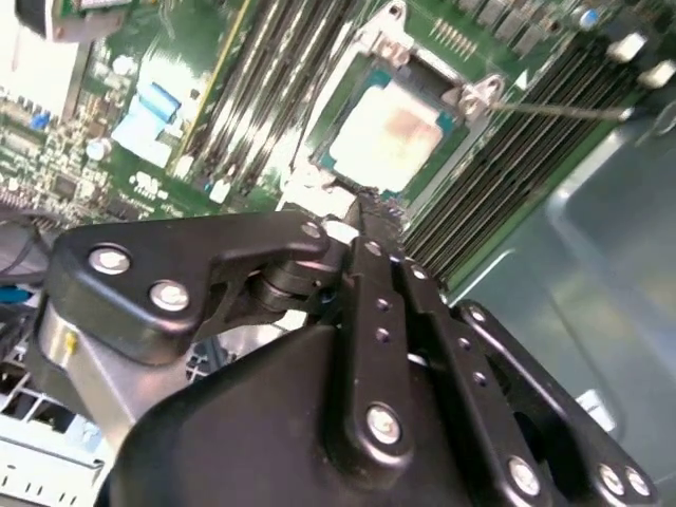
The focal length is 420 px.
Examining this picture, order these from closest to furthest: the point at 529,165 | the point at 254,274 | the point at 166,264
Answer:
1. the point at 166,264
2. the point at 254,274
3. the point at 529,165

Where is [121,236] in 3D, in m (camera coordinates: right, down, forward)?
(-0.039, -0.003, 0.076)

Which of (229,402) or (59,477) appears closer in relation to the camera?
(229,402)

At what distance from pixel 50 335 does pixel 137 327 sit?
0.068 feet

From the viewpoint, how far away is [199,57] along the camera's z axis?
18.8cm

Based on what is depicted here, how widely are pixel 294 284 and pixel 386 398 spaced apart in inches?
1.93

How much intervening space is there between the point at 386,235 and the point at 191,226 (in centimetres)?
7.0

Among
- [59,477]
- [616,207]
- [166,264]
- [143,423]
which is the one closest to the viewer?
[143,423]

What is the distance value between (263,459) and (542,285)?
18.0 centimetres

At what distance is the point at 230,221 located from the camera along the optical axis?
0.10 meters

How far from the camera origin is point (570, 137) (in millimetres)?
203

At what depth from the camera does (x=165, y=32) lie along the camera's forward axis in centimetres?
18.2

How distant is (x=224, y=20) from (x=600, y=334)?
20.1cm

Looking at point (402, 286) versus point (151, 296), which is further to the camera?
point (402, 286)

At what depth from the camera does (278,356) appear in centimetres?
7.5

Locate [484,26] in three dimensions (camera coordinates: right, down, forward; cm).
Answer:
(6.3, -9.6, 17.8)

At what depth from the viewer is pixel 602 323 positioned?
0.16 m

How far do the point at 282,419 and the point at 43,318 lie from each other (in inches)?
1.82

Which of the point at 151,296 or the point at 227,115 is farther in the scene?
the point at 227,115

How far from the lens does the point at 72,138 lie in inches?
8.25

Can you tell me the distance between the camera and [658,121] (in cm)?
18.3

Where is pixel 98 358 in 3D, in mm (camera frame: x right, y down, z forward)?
(-38, 17, 66)

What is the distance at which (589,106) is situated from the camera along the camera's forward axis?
19.4 cm
